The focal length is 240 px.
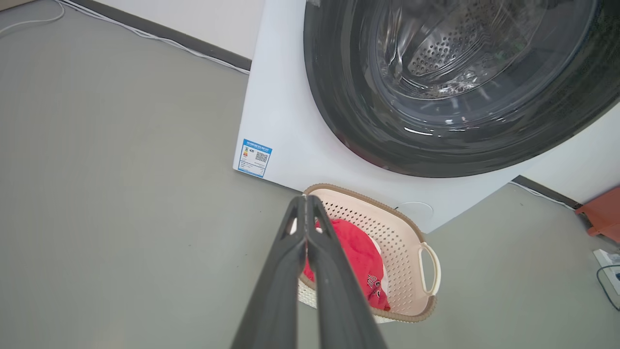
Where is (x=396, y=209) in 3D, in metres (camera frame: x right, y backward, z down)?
(0.259, -0.697, 0.073)

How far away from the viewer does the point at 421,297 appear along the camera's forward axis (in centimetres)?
53.1

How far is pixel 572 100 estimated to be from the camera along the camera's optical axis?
38.6 cm

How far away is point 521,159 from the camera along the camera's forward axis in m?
0.469

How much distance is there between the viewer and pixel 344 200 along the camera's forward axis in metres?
0.612

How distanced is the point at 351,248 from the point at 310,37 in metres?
0.457

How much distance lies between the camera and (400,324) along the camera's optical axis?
0.583 meters

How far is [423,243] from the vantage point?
1.916ft

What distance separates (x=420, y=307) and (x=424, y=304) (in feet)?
0.034

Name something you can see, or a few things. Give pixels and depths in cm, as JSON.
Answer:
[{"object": "basket", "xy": [401, 252], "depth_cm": 62.8}]

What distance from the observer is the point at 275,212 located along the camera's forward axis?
0.680 m

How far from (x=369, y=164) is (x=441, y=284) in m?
0.455

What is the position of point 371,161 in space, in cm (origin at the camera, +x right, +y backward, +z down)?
(14.4, -54.9, -5.3)

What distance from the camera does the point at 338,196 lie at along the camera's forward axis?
0.604 m
